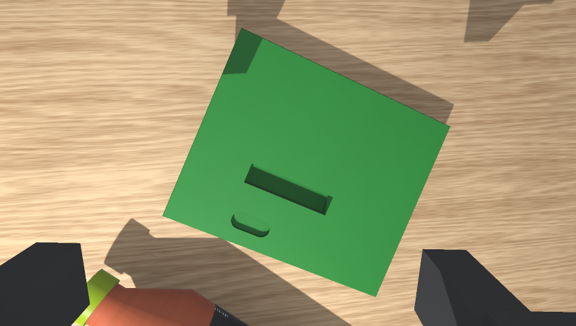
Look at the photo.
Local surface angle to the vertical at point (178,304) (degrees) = 15 deg
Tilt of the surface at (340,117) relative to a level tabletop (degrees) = 0 deg
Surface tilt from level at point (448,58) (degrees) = 0 deg
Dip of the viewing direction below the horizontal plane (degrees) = 83 deg
